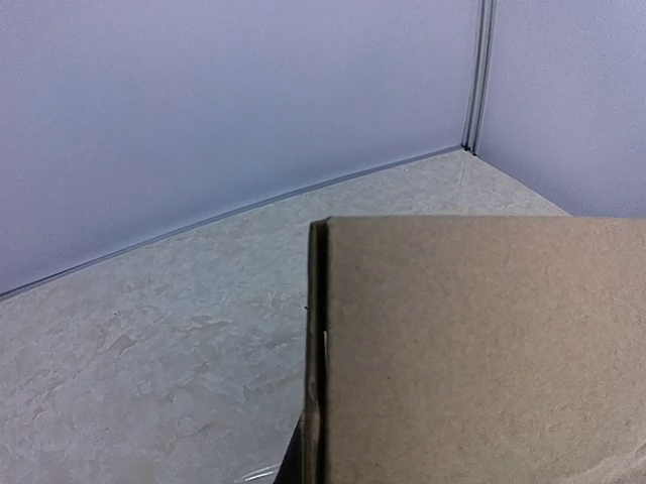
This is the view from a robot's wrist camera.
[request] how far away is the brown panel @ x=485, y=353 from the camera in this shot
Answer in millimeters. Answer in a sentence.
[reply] Measured from the camera, the brown panel @ x=485, y=353 is 49 mm away.
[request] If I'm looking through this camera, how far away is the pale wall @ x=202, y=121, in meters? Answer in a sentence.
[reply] In this image, the depth of the pale wall @ x=202, y=121 is roughly 0.522 m.
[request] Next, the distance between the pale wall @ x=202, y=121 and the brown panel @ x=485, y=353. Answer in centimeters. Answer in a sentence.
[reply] In the real scene, the pale wall @ x=202, y=121 and the brown panel @ x=485, y=353 are separated by 56.1 cm, point to point.
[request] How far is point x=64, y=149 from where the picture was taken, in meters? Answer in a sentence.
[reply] Point x=64, y=149 has a depth from the camera of 0.426 m.
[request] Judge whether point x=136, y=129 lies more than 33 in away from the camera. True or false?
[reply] False.
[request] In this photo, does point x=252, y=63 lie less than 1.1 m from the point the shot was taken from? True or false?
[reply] True.
